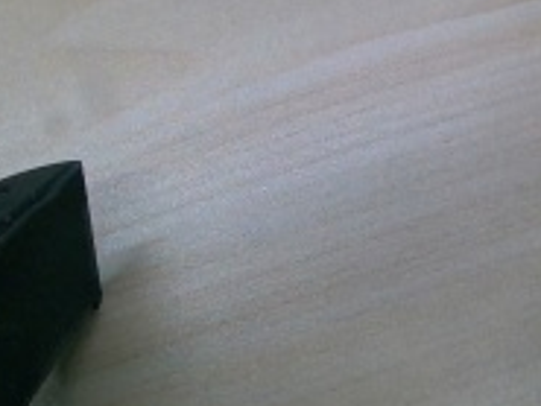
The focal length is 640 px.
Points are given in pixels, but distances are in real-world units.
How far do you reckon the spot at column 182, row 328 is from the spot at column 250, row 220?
roughly 2.1 cm
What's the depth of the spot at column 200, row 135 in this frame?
roughly 12.2 cm
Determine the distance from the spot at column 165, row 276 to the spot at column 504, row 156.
roughly 6.5 cm
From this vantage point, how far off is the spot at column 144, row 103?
roughly 12.5 cm
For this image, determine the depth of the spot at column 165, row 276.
roughly 11.1 cm
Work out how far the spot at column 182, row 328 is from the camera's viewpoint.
roughly 10.8 cm
